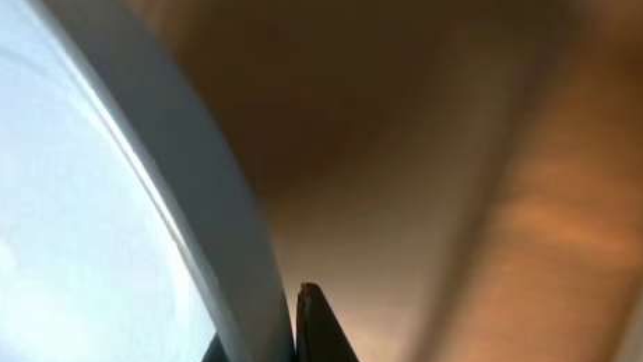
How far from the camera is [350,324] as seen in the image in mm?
241

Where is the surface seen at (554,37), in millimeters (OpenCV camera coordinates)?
(111, -69, 223)

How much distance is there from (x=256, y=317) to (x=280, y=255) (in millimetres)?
181

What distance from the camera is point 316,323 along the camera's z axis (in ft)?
0.246

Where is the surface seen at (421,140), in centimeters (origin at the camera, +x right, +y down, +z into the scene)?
(5.0, -2.1, 23.4)

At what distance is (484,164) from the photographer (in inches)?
9.02

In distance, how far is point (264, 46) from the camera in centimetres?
25.0

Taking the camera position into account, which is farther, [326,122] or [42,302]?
[326,122]

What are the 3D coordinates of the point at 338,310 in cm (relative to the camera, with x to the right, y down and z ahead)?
(0.9, 6.8, 24.2)

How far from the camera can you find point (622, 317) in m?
0.219

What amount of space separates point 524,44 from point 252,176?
0.154m

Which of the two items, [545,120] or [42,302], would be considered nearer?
[42,302]

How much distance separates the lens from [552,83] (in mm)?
223

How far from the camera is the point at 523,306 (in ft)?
0.744

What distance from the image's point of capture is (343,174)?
0.794ft

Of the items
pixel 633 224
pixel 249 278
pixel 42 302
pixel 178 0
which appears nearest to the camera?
pixel 249 278

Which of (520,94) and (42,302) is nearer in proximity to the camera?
(42,302)

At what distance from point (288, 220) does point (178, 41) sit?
0.410ft

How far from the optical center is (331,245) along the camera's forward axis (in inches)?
9.57

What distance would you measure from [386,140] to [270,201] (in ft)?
0.232

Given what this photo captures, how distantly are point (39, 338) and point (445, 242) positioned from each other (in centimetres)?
17.8

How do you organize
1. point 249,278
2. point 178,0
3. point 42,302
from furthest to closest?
point 178,0
point 42,302
point 249,278

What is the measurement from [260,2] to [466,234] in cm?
16.7
